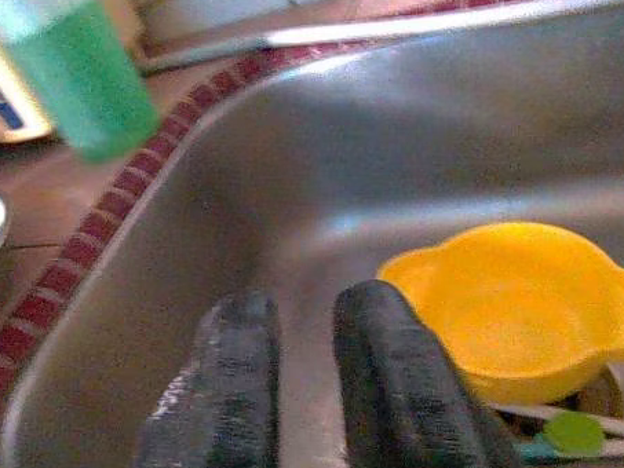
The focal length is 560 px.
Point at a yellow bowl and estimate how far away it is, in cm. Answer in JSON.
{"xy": [532, 307], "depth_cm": 31.3}
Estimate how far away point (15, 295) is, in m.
0.27
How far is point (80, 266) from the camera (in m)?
0.28
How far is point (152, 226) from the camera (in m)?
0.32
